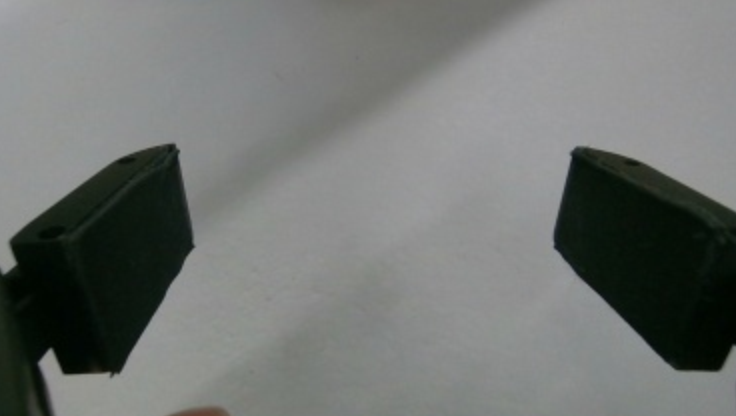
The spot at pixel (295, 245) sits 16.1cm from the camera.
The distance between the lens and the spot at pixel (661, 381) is 13.4cm.
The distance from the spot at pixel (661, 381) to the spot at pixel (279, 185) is 14.3cm.
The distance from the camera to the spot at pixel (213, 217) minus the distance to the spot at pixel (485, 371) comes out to 3.0cm.
